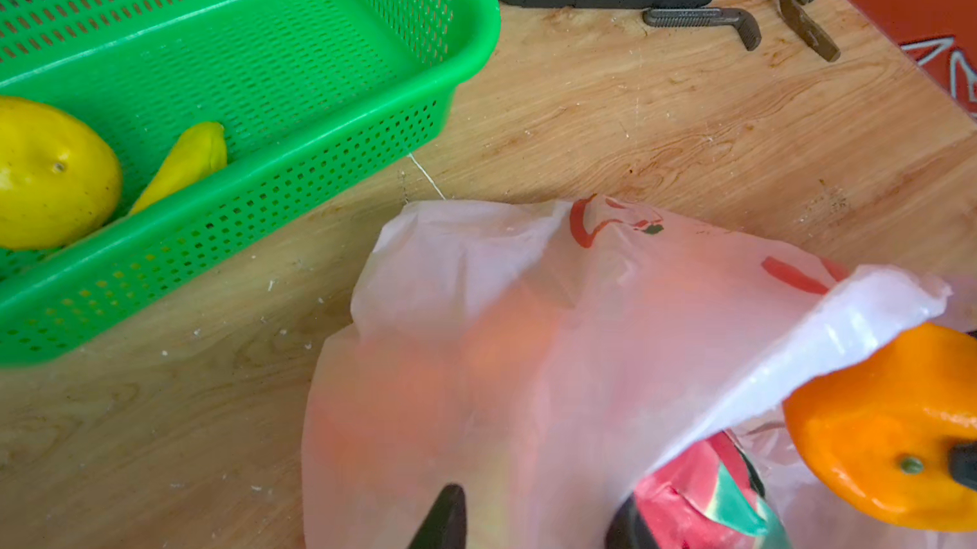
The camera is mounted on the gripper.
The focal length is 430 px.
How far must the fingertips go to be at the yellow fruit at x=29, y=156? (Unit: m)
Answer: approximately 0.295 meters
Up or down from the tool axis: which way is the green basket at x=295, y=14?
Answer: up
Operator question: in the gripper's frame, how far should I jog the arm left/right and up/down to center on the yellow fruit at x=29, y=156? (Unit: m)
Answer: left 0.248 meters, up 0.033 meters
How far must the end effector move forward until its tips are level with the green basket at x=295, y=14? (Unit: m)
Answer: approximately 0.354 meters
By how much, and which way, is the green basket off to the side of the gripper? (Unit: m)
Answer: left 0.194 meters
